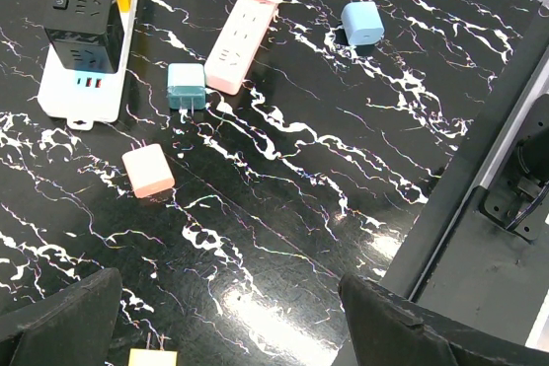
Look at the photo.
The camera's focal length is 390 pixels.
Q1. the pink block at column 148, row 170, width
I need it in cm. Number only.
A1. 4

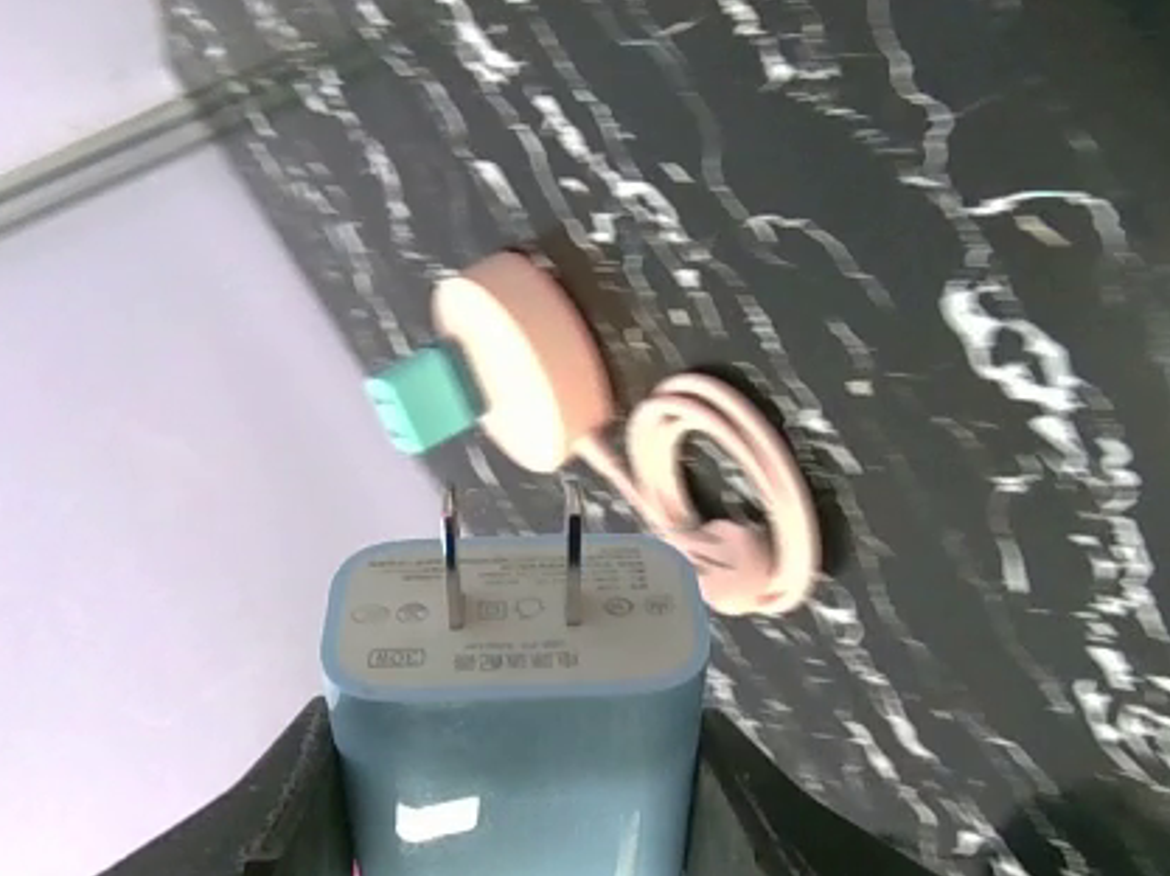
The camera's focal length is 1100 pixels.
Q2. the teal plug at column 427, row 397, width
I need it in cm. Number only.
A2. 5

